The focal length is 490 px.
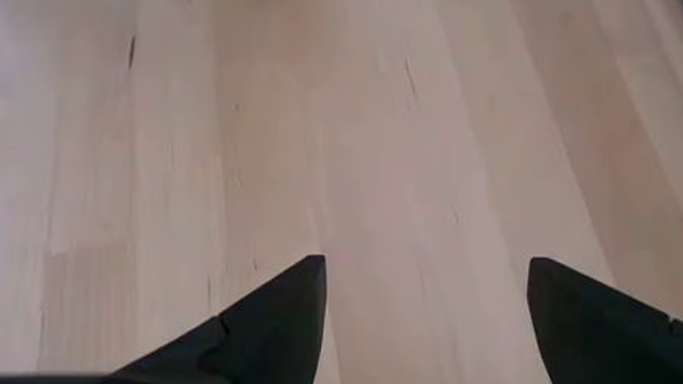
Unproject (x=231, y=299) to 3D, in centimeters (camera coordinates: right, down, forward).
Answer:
(-5.3, 5.3, 24.7)

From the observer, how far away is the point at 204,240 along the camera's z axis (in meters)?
0.260

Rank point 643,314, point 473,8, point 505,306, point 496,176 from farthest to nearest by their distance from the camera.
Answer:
point 473,8 → point 496,176 → point 505,306 → point 643,314

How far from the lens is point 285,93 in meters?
0.290

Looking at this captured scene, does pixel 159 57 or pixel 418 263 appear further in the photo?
pixel 159 57

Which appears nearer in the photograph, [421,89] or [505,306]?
[505,306]

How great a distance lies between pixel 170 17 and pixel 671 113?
1.016ft

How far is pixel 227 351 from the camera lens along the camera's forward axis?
0.065 metres

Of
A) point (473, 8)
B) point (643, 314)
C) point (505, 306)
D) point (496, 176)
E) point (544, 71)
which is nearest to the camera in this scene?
point (643, 314)

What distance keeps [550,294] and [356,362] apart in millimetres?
154

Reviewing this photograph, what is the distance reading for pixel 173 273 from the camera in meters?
0.255

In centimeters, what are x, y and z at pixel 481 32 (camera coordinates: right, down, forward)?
(8.6, -9.9, 29.4)

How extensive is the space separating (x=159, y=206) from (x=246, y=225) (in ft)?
0.163

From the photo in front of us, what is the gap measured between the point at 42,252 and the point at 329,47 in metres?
0.193

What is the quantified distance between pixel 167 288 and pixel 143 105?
0.112 m

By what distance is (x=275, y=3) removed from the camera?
318 mm

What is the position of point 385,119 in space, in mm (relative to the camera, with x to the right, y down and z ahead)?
(25, -41, 277)

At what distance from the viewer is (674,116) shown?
259 millimetres

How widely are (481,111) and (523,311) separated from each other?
11.3cm

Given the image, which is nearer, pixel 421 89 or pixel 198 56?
pixel 421 89

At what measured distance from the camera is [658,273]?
0.228 metres

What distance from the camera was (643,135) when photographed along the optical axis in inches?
10.11

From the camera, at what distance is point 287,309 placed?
0.078 meters
